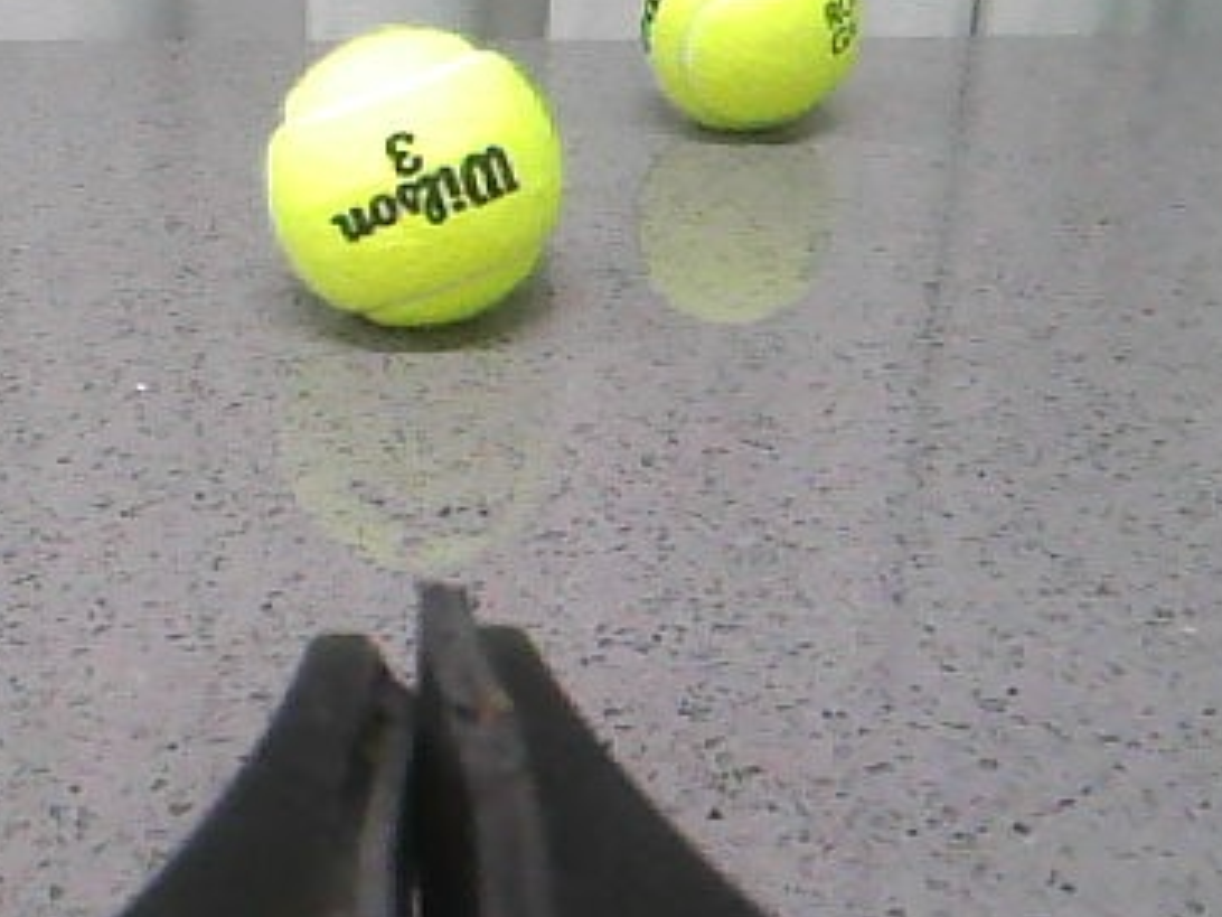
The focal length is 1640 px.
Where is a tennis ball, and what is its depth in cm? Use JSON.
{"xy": [417, 152], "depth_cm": 35.3}
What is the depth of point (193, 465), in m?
0.332
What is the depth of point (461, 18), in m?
0.644
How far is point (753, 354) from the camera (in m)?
0.372
